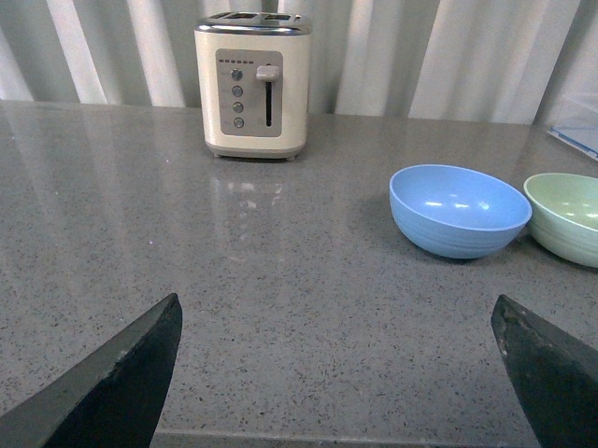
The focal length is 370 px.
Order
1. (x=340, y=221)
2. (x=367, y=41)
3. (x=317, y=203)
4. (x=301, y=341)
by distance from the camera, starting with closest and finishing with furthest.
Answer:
(x=301, y=341) < (x=340, y=221) < (x=317, y=203) < (x=367, y=41)

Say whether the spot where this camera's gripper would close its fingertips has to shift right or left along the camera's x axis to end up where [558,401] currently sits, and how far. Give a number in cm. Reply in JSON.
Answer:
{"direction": "right", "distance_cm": 4.6}

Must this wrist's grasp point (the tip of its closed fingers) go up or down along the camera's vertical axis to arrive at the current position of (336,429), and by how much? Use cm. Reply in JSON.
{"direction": "down", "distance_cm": 9.9}

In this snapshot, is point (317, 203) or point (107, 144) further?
point (107, 144)

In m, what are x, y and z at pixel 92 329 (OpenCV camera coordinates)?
(-0.155, 0.076, 0.278)

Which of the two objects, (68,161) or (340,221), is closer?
(340,221)

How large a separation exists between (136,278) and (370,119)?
59.1cm

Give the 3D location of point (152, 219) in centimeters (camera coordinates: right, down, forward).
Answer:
(-16.1, -1.1, 41.1)

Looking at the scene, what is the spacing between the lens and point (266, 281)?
0.33m

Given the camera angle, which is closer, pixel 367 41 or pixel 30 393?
pixel 30 393

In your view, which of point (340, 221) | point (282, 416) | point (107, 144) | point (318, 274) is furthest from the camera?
point (107, 144)

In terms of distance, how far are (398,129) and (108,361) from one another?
2.380 feet

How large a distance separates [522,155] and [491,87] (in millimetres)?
201

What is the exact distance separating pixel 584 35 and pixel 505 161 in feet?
1.10

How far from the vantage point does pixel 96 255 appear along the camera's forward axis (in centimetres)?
35.4

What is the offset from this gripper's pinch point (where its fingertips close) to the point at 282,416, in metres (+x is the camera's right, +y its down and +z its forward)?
(-0.019, 0.094, 0.127)

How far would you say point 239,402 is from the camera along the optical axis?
23.4cm

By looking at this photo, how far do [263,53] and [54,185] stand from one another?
1.026 feet

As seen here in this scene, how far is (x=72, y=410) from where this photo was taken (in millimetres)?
61

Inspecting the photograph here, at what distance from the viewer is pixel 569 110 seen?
757 mm

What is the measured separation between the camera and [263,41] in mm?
457

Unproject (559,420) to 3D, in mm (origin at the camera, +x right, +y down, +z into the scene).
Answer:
(55, 41, 79)

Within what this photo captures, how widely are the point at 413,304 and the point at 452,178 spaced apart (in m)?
0.18

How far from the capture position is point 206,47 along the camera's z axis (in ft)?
1.52

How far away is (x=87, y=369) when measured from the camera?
2.77 inches

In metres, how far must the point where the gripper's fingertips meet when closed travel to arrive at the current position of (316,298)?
0.22

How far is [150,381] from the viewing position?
0.08 m
